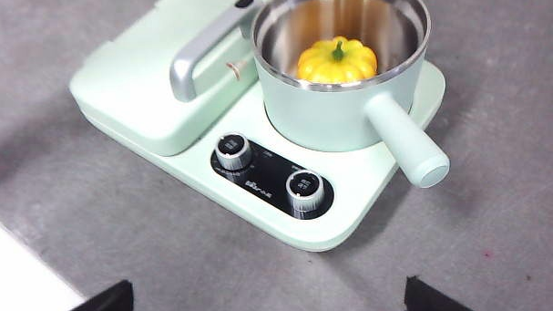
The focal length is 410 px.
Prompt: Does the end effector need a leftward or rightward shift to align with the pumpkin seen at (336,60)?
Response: right

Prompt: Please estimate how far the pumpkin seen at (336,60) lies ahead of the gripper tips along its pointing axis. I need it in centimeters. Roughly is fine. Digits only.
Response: 30

